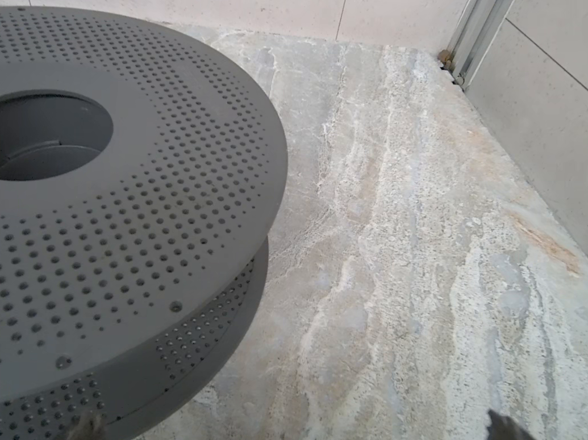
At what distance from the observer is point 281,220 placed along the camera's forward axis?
9.18 inches

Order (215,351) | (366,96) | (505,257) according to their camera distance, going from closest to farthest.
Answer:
1. (215,351)
2. (505,257)
3. (366,96)

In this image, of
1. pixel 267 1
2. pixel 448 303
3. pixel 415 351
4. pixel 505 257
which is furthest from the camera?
pixel 267 1

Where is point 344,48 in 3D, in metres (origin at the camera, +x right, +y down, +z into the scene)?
(0.052, -0.167, 0.399)

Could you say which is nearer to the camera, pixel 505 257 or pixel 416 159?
pixel 505 257

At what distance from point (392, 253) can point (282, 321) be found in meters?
0.083

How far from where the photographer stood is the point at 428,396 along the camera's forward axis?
0.594 feet

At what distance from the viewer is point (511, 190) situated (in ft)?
0.971

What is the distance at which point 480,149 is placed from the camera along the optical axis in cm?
32.5

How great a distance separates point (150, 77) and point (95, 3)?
26.5cm

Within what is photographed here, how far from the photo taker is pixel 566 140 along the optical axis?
0.350m

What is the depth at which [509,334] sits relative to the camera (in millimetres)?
213

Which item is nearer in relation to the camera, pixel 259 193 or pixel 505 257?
pixel 259 193

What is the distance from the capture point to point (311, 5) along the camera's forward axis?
40.9 centimetres

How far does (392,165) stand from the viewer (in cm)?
28.9

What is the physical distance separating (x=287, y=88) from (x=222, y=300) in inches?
7.98

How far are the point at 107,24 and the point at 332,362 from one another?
20.3 centimetres

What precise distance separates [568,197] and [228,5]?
373 millimetres

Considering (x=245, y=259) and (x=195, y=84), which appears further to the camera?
(x=195, y=84)

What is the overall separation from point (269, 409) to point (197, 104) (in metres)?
0.132

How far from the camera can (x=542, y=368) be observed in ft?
0.664

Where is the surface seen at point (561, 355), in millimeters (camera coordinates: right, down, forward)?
(145, 69, 209)

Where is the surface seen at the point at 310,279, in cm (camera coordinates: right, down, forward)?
(0.9, 3.1, 21.0)
